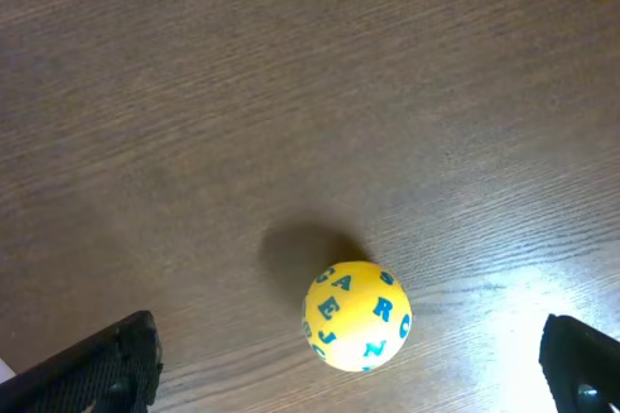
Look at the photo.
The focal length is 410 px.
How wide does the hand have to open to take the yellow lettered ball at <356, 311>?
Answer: 6.1 centimetres
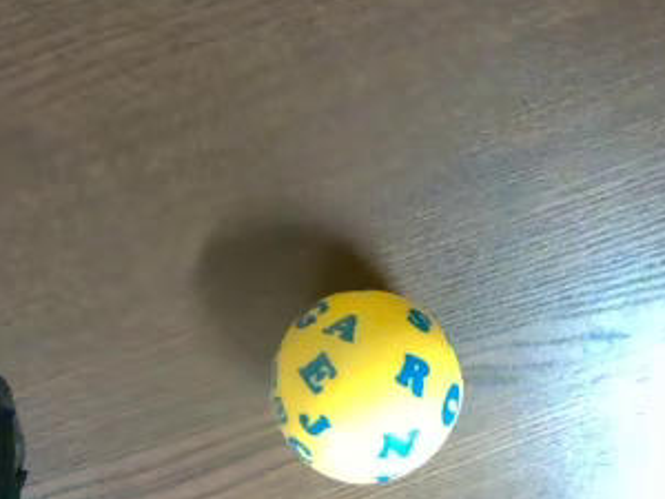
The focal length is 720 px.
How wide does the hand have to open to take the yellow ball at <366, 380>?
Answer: 6.3 centimetres
